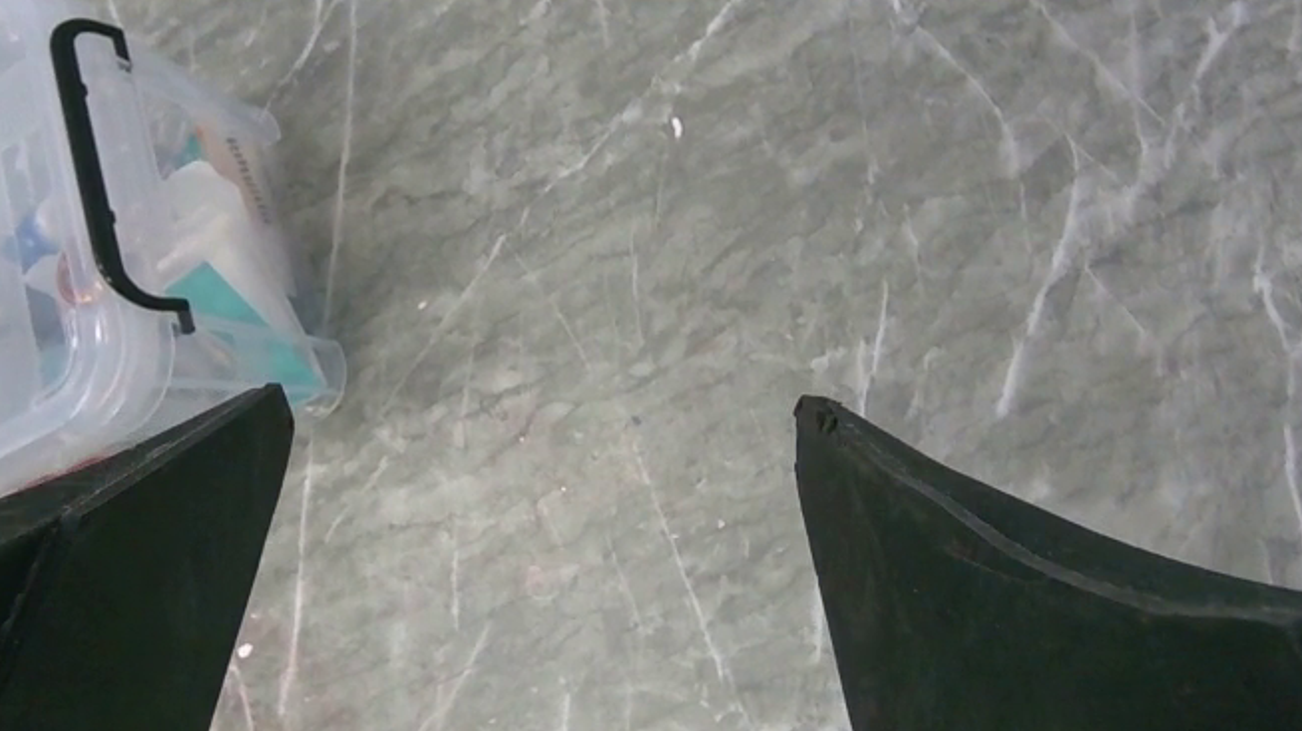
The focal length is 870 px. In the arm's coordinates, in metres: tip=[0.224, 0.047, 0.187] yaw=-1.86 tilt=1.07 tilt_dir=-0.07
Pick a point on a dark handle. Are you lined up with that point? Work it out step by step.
Dark handle: at (68, 70)
Going straight down, the gripper lands at: (739, 422)
Offset right in the image ≈ -0.189 m
Offset up in the image ≈ 0.113 m
Image right, in the arm's axes = (cos(yaw), sin(yaw)) = (cos(-1.86), sin(-1.86)) = (-0.285, -0.958)
Image up, in the arm's axes = (-sin(yaw), cos(yaw)) = (0.958, -0.285)
Move = offset right · image right + offset up · image up = -0.189 · (-0.285, -0.958) + 0.113 · (0.958, -0.285) = (0.162, 0.149) m
Target = tip + move = (0.224, 0.047) + (0.162, 0.149) = (0.386, 0.196) m
Length of the move = √(0.162² + 0.149²) = 0.220 m
Lined up (within 0.02 m)? 0.220 ≥ 0.02, so no
